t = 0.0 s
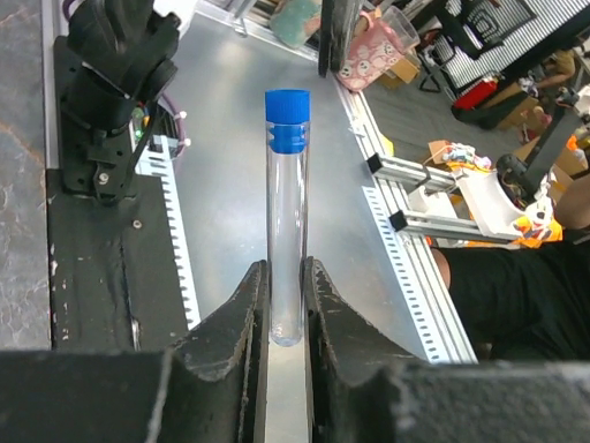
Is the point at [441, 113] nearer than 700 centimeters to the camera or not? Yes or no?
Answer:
Yes
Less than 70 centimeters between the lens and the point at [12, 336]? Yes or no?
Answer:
Yes
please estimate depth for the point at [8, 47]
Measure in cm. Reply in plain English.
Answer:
The range from the camera to the point at [8, 47] is 44.4 centimeters.
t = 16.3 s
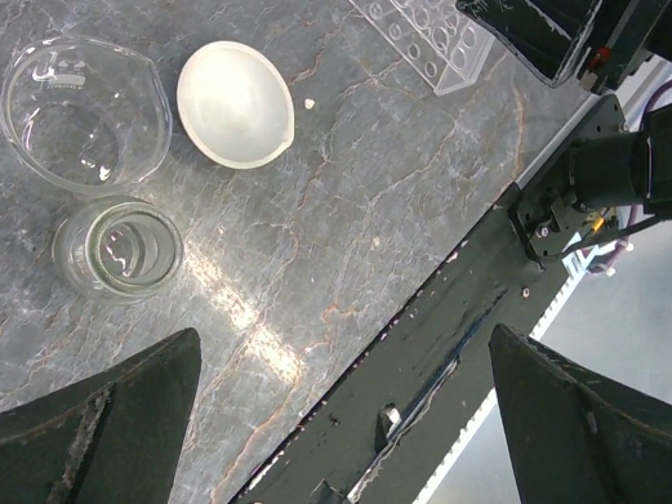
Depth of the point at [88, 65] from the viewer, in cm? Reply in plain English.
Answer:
The range from the camera to the point at [88, 65] is 25.2 centimeters.
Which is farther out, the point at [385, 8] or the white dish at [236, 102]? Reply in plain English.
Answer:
Of the pair the point at [385, 8] and the white dish at [236, 102], the one farther out is the point at [385, 8].
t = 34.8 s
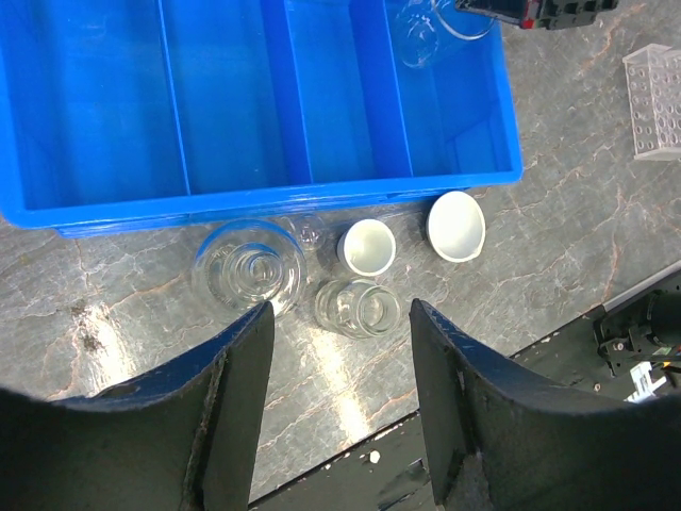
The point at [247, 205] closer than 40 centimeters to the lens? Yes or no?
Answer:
Yes
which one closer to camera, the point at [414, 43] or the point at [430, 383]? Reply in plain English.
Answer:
When the point at [414, 43] and the point at [430, 383] are compared by distance to the camera, the closer is the point at [430, 383].
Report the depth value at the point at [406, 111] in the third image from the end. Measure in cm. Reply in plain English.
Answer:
The estimated depth of the point at [406, 111] in the third image from the end from the camera is 322.8 centimeters.
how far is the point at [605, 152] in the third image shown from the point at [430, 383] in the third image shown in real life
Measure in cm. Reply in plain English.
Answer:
From the point at [430, 383] in the third image shown to the point at [605, 152] in the third image shown it is 51.4 centimeters.
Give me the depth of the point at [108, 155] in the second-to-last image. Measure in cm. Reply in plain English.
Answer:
Seen from the camera, the point at [108, 155] in the second-to-last image lies at a depth of 25.7 centimeters.
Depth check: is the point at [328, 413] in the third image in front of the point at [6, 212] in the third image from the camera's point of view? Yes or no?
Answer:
No
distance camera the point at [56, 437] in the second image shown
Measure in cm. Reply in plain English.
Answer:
Measured from the camera, the point at [56, 437] in the second image shown is 7.7 centimeters away.
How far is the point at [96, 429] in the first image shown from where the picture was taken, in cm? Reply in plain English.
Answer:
The point at [96, 429] in the first image shown lies at roughly 3.1 centimeters from the camera.
